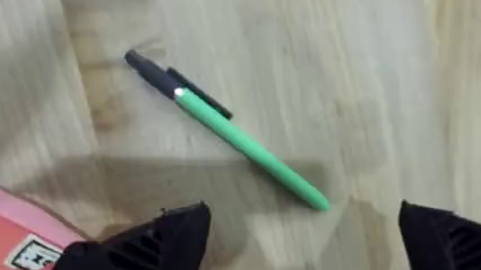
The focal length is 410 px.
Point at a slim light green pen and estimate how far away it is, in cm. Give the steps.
Position in the image: (188, 99)
Edges: (174, 90), (327, 208)
Span in the image = sqrt((327 - 174)**2 + (208 - 90)**2) = 193 px
Physical span ~ 11.5 cm
Distance from the camera = focal length * physical span / span in the image = 410 * 11.5 / 193 = 24.4 cm
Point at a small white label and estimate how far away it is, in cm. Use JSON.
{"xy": [34, 254], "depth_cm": 17.9}
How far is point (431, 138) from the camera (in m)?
0.299
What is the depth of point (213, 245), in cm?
24.6
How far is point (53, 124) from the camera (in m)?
0.215
